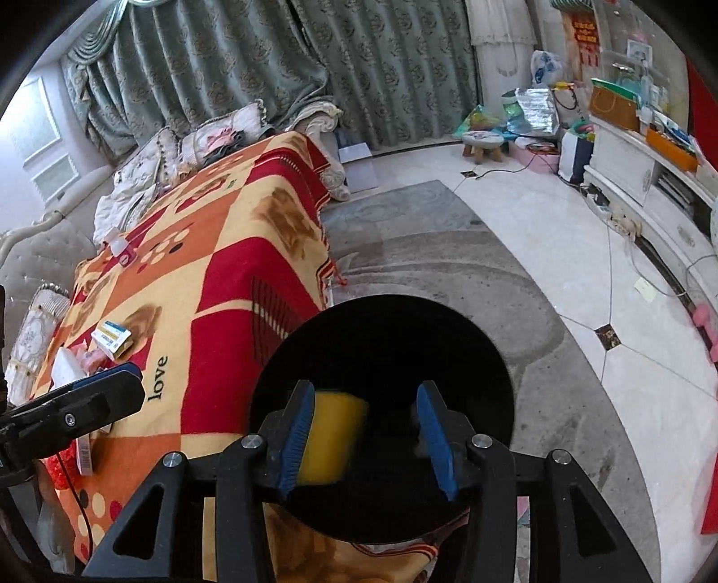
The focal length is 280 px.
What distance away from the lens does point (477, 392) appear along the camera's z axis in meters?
0.205

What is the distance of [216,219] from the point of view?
1.444 feet

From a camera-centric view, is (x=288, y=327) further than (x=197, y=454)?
Yes

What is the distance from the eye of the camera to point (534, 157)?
3.783 feet

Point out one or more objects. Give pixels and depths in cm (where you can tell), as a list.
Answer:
- grey rug [448,250]: 94.2 cm
- black round trash bin [385,314]: 24.7 cm
- small stool [483,143]: 126.7 cm
- white bottle [119,247]

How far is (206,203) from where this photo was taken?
20.81 inches

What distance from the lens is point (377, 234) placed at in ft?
3.562

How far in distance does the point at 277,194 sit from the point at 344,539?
20.08 inches

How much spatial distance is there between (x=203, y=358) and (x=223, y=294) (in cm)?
8.1

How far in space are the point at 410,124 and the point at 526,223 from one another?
1311mm

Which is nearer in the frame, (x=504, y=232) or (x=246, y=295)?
(x=246, y=295)

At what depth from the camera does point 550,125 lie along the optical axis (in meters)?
1.046

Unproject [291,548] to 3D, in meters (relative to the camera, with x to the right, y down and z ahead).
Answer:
(-0.057, 0.187, 0.163)

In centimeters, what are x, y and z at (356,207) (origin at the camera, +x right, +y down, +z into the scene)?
(-2.3, -53.8, 126.7)

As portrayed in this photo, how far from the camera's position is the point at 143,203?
4.000 feet

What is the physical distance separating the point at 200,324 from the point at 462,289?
2.452 feet

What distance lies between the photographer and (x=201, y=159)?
4.041ft

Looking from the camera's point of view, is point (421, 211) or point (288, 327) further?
point (421, 211)
